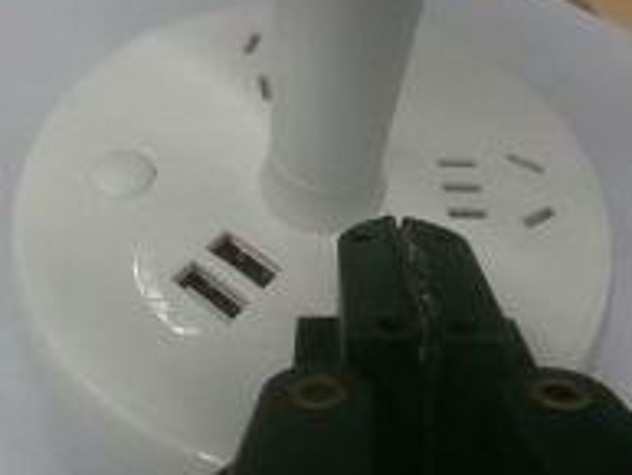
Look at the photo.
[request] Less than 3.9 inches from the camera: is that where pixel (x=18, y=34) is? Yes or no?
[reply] No
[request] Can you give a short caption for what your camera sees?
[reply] Black gripper over a white power socket base
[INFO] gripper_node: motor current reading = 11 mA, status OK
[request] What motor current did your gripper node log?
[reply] The gripper node logged a motor current of 11 mA.
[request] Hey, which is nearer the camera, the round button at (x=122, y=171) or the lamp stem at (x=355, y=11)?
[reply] lamp stem
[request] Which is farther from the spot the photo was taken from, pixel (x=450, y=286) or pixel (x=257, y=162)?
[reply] pixel (x=257, y=162)
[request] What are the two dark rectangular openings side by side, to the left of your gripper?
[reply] USB ports
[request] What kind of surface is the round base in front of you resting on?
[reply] A plain, pale surface
